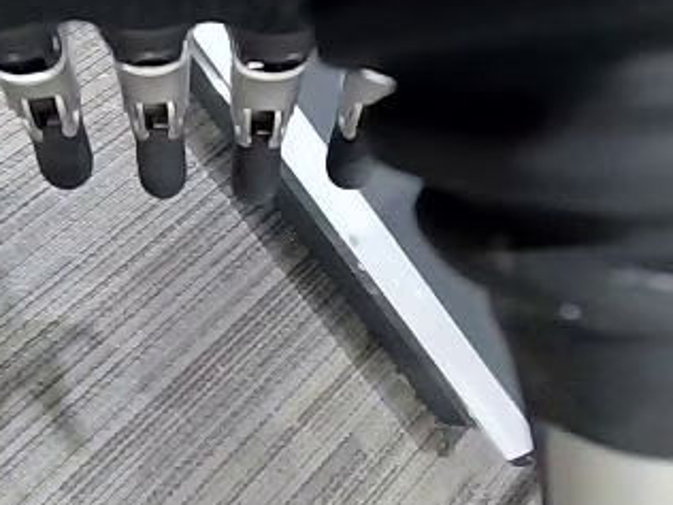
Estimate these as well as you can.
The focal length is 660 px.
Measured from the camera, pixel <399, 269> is 23.1 inches away.
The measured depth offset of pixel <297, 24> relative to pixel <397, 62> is 1.1 inches.
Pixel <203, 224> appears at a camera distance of 25.8 inches.
